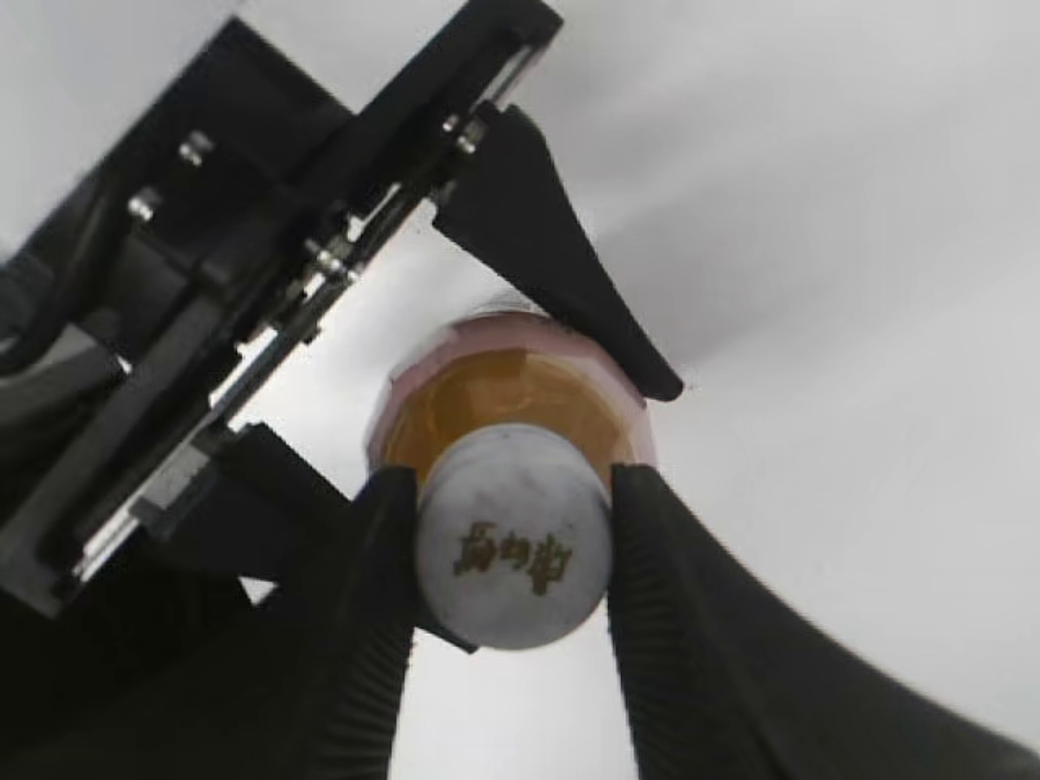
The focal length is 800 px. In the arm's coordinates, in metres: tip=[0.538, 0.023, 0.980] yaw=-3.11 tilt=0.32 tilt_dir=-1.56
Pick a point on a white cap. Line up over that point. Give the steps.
White cap: pixel (512, 556)
Spot straight below the gripper: (516, 527)
Gap right in the picture: about -0.001 m
Gap up in the picture: about 0.001 m
Picture right, in the arm's axes = (cos(yaw), sin(yaw)) = (cos(-3.11), sin(-3.11)) = (-1.000, -0.032)
Picture up, in the arm's axes = (-sin(yaw), cos(yaw)) = (0.032, -1.000)
Move = gap right * picture right + gap up * picture up = -0.001 * (-1.000, -0.032) + 0.001 * (0.032, -1.000) = (0.001, -0.001) m
Goal = tip + move = (0.538, 0.023) + (0.001, -0.001) = (0.539, 0.022) m
Length of the move = sqrt(0.001^2 + (-0.001)^2) = 0.001 m
Lined up to begin with (within 0.02 m)? 0.001 < 0.02, so yes
